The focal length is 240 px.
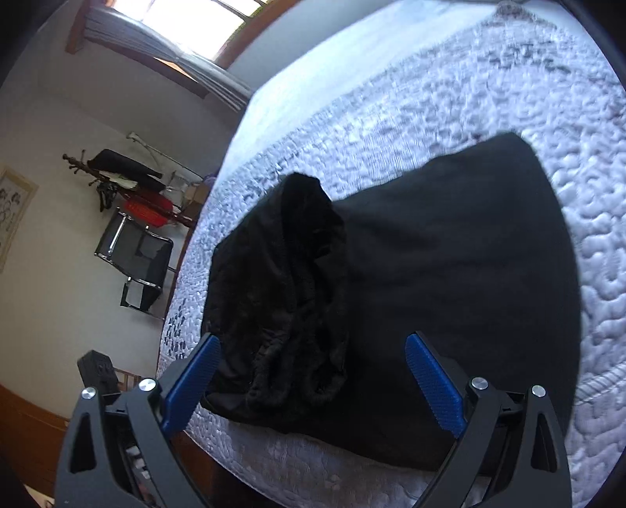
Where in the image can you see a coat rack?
(82, 166)

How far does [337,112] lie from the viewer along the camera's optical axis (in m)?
0.443

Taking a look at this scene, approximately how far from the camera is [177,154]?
2061mm

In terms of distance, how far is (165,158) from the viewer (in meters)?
2.019

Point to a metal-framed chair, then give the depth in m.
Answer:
(137, 262), 1.471 m

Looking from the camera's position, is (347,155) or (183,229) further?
(183,229)

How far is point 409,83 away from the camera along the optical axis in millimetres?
308

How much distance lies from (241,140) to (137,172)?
122.8 cm

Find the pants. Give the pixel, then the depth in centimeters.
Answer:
[449, 254], 11.4 centimeters

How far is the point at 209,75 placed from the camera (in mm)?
1276

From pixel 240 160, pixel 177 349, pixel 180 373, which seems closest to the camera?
pixel 180 373

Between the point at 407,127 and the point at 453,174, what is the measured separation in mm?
194

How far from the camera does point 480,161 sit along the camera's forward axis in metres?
0.113

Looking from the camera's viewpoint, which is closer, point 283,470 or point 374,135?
point 283,470

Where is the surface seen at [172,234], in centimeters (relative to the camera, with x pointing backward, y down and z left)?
(-201.0, -30.7, 135.0)

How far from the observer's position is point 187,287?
0.588 m

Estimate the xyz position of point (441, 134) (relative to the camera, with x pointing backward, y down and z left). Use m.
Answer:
(-0.220, -0.154, -0.150)

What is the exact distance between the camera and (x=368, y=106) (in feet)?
1.193

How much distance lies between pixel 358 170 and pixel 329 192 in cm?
5.2

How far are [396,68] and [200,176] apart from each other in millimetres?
2557
